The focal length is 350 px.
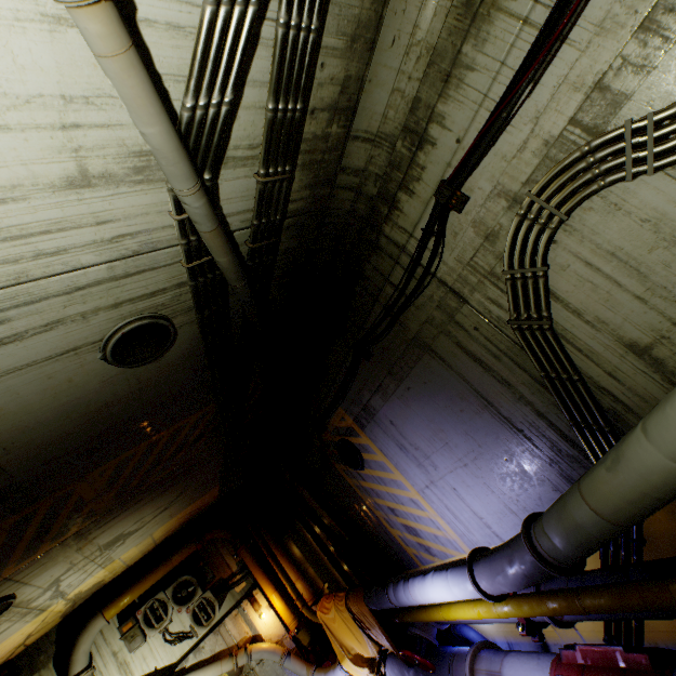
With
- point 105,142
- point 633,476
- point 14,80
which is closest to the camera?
point 14,80

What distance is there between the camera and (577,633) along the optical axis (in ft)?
17.7

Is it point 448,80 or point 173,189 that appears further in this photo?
point 448,80

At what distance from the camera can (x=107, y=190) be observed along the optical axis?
9.00 ft

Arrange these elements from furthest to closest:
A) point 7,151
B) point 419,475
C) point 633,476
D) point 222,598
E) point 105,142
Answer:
1. point 222,598
2. point 419,475
3. point 633,476
4. point 105,142
5. point 7,151

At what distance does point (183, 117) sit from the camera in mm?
2633

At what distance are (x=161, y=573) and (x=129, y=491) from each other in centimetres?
580

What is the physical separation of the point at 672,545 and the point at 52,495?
8147 millimetres

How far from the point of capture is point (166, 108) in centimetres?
243

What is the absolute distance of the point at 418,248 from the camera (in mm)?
4600

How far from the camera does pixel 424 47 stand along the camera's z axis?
361 centimetres

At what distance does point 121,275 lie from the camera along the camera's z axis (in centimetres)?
336

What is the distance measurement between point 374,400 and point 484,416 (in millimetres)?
2134

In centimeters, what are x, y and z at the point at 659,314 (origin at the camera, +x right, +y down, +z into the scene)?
(293, -22, 318)

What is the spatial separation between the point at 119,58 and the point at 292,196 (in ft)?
7.65

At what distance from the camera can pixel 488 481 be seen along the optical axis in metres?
5.43

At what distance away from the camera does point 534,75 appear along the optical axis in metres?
3.08

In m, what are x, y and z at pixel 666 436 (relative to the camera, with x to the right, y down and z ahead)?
(2.35, 0.70, 2.48)

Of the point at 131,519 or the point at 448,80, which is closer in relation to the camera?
the point at 448,80

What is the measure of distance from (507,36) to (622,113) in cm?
122

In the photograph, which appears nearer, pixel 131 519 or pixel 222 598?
pixel 131 519

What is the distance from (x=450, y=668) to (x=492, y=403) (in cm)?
551

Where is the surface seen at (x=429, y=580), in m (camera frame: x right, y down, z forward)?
(1.50, 3.95, 5.62)
